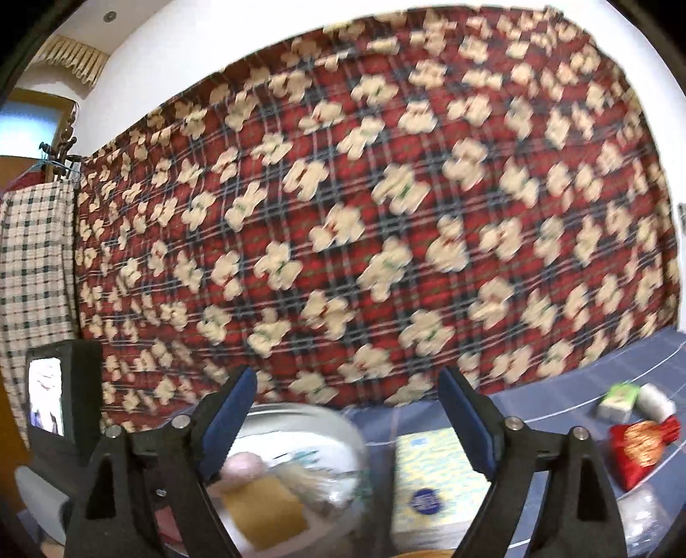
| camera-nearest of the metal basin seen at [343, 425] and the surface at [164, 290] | The metal basin seen at [343, 425] |
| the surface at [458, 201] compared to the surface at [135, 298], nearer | The surface at [458, 201] |
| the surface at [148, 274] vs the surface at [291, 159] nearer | The surface at [291, 159] |
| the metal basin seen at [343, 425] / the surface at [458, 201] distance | 33.3 centimetres |
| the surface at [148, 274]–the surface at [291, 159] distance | 38.3 centimetres |
